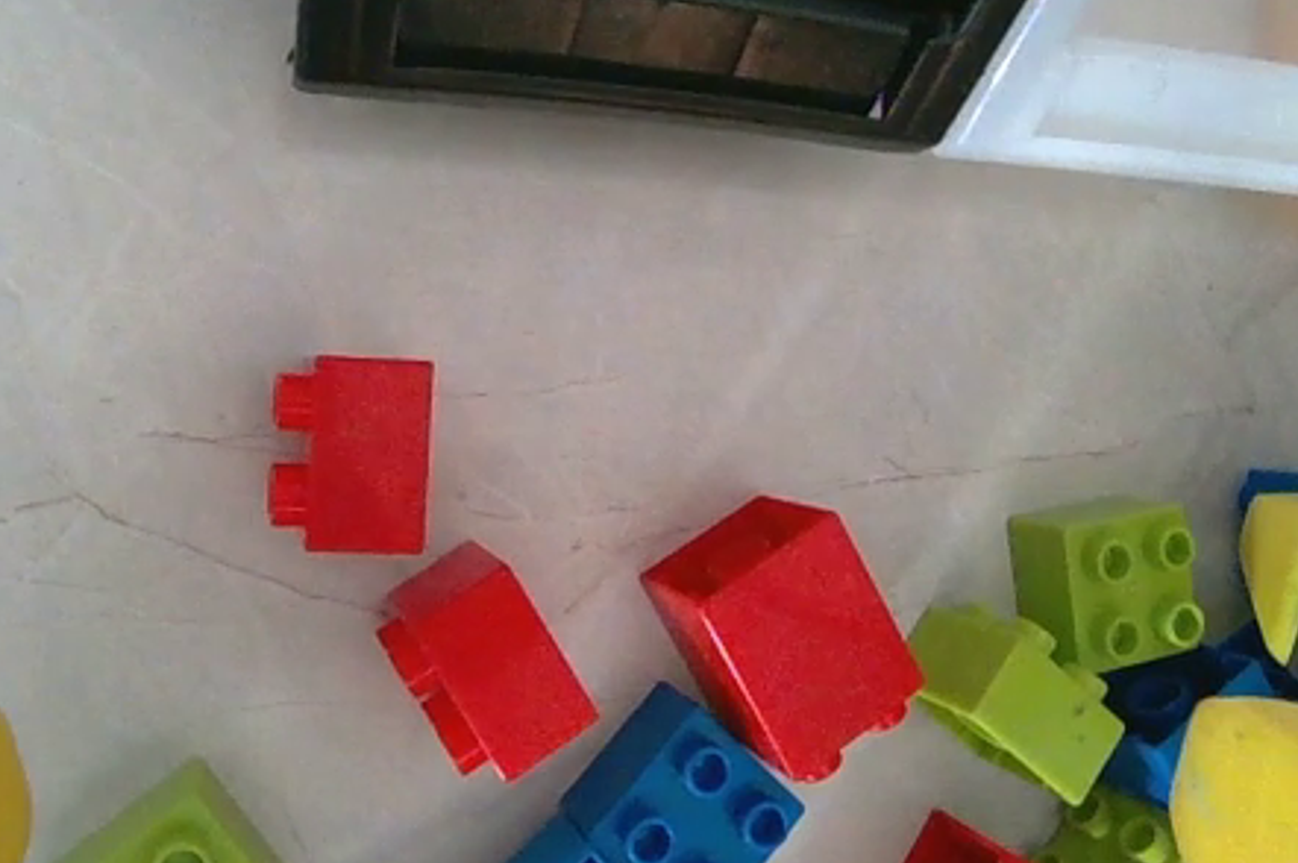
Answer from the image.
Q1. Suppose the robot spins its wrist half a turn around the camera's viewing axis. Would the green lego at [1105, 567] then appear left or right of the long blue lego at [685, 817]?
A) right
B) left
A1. B

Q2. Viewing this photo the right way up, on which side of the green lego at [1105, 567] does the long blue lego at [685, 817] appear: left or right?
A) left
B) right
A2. A

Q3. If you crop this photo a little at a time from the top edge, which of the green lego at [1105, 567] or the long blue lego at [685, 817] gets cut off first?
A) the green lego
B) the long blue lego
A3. A

